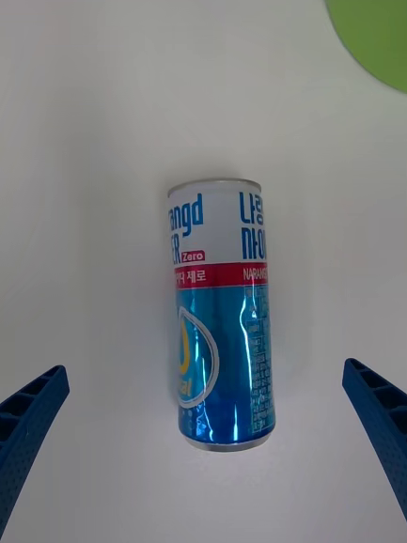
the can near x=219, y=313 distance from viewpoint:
178 mm.
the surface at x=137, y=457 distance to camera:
212 mm.
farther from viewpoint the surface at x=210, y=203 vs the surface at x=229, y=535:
The surface at x=229, y=535.
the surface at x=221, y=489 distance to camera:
214 mm.
